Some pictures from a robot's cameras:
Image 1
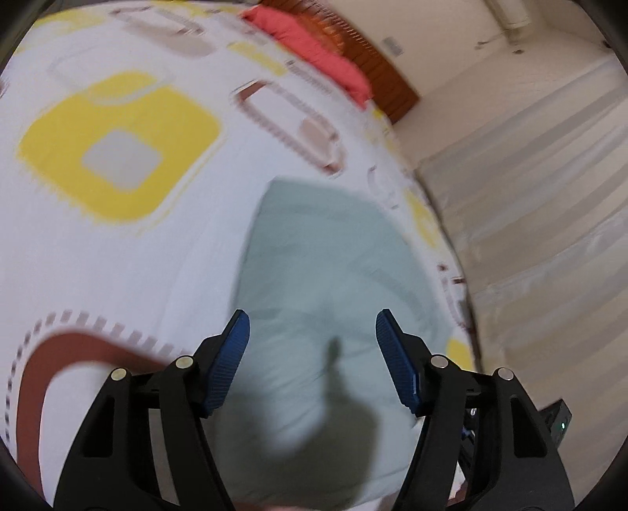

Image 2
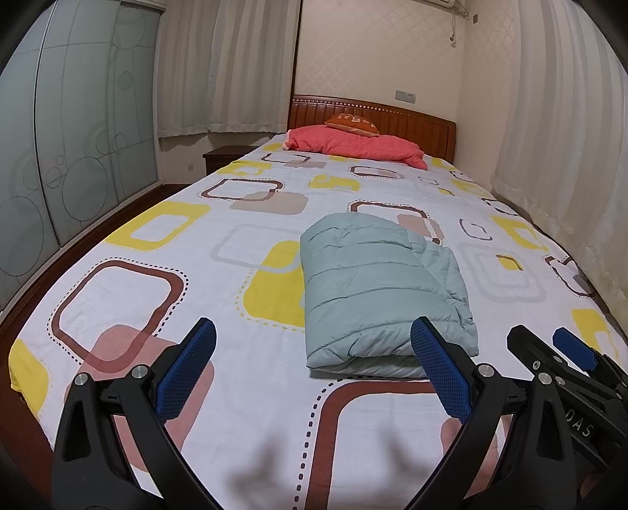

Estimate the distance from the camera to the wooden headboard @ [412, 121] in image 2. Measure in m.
1.633
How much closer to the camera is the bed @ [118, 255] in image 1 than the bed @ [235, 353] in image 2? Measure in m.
0.146
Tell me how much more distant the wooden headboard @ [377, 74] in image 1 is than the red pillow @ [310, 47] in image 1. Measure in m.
0.453
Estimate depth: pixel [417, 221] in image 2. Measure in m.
0.658
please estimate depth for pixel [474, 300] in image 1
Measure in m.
0.644
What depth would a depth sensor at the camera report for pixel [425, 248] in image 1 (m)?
0.650
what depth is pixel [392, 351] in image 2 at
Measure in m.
0.232
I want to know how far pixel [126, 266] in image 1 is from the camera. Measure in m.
0.125
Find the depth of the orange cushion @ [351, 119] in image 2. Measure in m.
1.423
